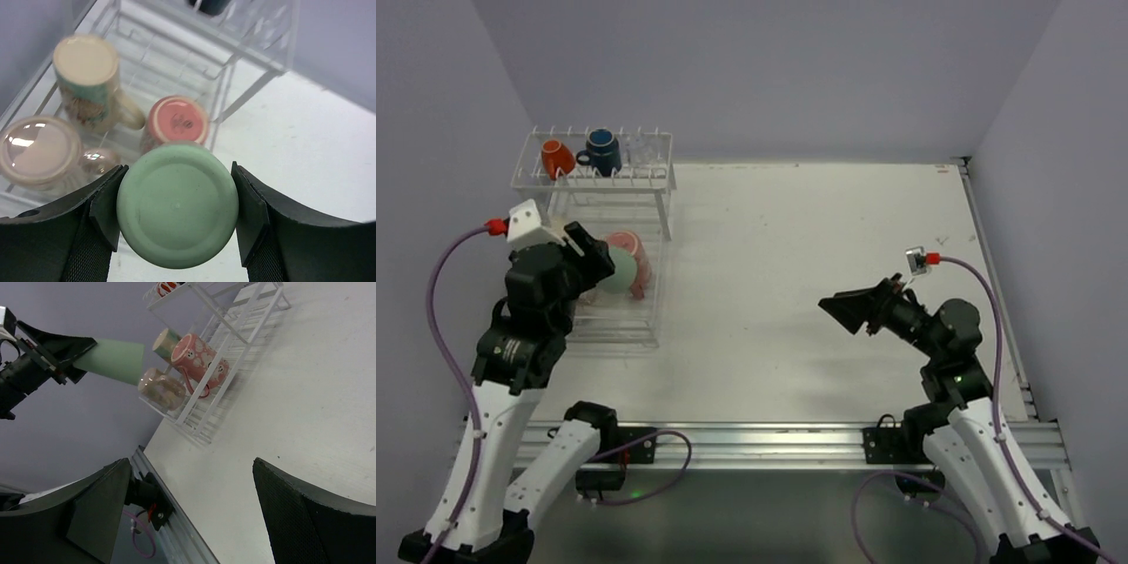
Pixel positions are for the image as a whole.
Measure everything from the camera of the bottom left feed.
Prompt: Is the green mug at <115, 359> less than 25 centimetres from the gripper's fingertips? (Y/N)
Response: N

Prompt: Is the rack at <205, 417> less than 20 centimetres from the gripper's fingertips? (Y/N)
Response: N

